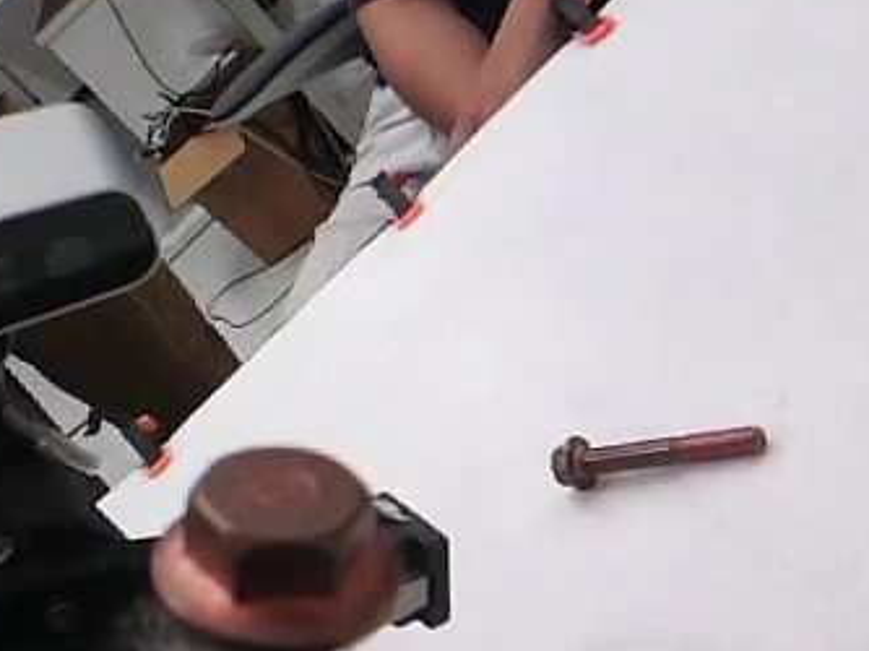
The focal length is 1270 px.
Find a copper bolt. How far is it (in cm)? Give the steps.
Location: (578, 464)
Edges: (552, 465), (762, 451)
Apparent size = sqrt((762 - 552)^2 + (465 - 451)^2) = 210 px
Actual size: about 6.6 cm
Distance = focal length * actual size / apparent size = 1270 * 6.6 / 210 = 39.9 cm
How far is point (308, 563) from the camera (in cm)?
9.0
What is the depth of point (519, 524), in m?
0.445
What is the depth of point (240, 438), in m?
0.610
